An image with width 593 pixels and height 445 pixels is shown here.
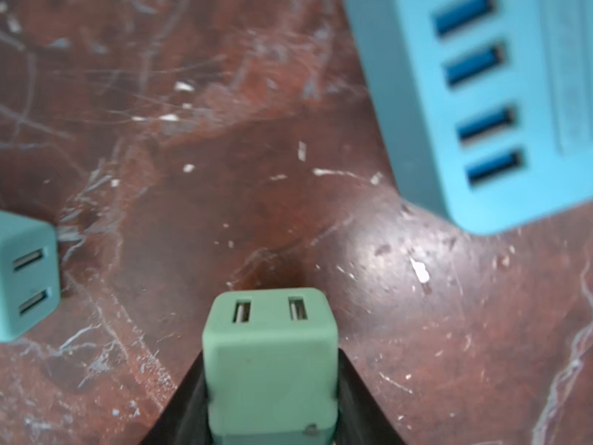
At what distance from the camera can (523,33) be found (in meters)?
0.05

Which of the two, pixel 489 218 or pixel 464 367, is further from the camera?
pixel 464 367

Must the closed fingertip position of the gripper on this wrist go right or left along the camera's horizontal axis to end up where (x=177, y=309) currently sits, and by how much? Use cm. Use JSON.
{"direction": "left", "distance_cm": 4.5}

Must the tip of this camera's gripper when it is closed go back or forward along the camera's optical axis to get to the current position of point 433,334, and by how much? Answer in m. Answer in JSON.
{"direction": "forward", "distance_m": 0.017}

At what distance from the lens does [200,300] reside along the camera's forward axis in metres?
0.11

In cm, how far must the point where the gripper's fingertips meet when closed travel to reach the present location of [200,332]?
4.0

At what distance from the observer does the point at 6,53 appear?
7.9cm

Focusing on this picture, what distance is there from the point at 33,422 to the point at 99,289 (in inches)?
3.99

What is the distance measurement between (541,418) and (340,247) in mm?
123

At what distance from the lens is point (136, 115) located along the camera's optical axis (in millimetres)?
85

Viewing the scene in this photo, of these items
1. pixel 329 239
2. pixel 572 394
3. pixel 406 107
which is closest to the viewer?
pixel 406 107

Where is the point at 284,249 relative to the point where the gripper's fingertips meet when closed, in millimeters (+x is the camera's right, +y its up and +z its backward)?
(3, 40, -6)

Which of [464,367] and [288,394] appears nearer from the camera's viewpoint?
[288,394]

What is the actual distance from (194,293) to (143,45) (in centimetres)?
8.9

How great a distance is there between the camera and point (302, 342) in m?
0.07

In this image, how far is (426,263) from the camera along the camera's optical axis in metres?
0.10

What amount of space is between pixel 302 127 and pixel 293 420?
8.7 centimetres

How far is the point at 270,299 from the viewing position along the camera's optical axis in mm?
86

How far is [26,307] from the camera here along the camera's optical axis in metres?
0.09

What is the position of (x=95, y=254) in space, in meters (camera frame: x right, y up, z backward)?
(-0.087, -0.013, -0.101)

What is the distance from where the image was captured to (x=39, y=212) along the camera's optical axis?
3.76 inches

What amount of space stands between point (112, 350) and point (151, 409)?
3.8cm

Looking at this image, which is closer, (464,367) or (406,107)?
(406,107)

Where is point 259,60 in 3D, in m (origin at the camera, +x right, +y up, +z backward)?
(-0.013, 0.050, -0.081)

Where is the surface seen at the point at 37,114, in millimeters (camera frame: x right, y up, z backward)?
(-96, 37, -85)

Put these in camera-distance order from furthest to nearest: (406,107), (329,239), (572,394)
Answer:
1. (572,394)
2. (329,239)
3. (406,107)

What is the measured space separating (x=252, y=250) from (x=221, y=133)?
4.3 centimetres
